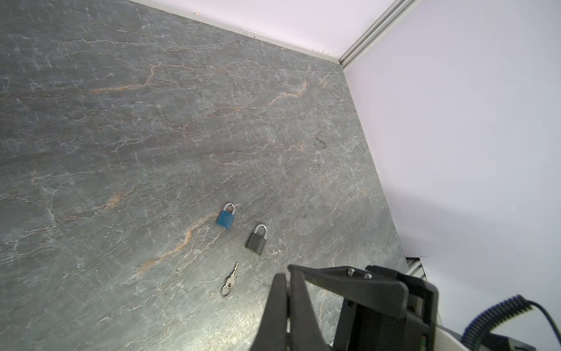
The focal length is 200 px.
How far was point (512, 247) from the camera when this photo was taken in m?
0.485

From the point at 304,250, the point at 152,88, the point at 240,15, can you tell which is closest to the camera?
the point at 152,88

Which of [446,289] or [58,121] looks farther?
[446,289]

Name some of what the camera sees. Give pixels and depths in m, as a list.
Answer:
- blue padlock [226, 216]: 0.354 m
- dark grey padlock [256, 240]: 0.372 m

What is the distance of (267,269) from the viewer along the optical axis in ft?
1.239

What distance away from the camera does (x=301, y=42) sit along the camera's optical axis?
635 millimetres

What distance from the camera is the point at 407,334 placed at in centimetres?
12.6

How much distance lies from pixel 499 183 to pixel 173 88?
0.775m

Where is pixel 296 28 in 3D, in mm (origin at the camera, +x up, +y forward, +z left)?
(405, 592, -36)

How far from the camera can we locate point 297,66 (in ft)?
1.963

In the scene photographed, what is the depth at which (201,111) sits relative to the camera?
15.57 inches

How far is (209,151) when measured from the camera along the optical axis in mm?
382

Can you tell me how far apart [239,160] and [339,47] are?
58.7cm

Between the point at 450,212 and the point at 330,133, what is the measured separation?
405 mm

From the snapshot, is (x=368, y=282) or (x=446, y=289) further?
(x=446, y=289)

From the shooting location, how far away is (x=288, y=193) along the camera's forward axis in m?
0.453

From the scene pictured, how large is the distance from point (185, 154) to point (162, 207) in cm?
9.4

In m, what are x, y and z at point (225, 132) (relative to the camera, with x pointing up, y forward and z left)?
(0.078, 0.410, 0.123)
